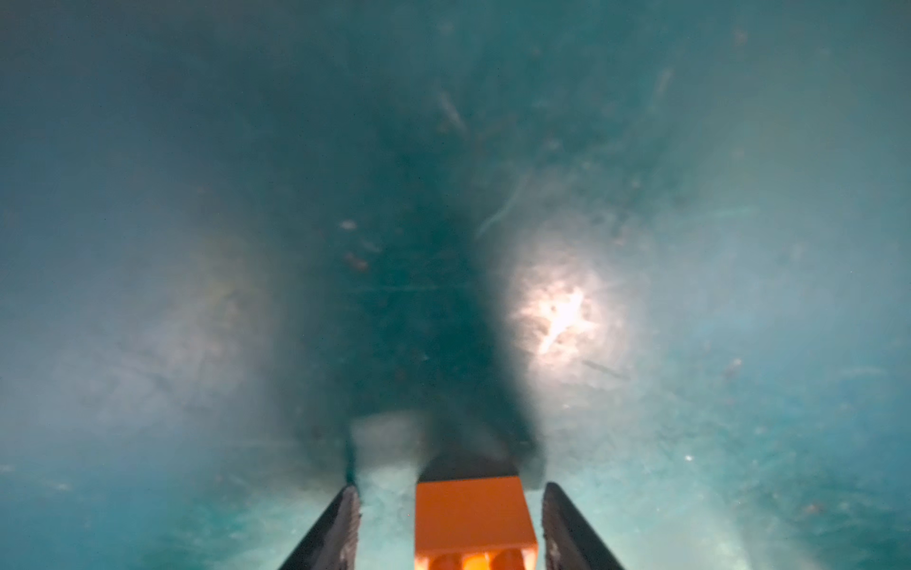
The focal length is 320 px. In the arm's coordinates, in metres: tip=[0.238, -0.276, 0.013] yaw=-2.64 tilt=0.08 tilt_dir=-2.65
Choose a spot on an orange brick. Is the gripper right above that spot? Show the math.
Orange brick: pixel (473, 523)
Where the gripper would land: (451, 481)
Offset right in the picture ≈ 0.005 m
Offset up in the picture ≈ -0.001 m
Picture right, in the arm's axes = (cos(yaw), sin(yaw)) = (cos(-2.64), sin(-2.64)) = (-0.877, -0.481)
Picture up, in the arm's axes = (-sin(yaw), cos(yaw)) = (0.481, -0.877)
Move = offset right × picture right + offset up × picture up = 0.005 × (-0.877, -0.481) + (-0.001) × (0.481, -0.877) = (-0.005, -0.002) m
Target = tip + move = (0.238, -0.276) + (-0.005, -0.002) = (0.233, -0.278) m
Length of the move = √((-0.005)² + (-0.002)²) = 0.005 m
Lined up (within 0.02 m)? 0.005 < 0.02, so yes
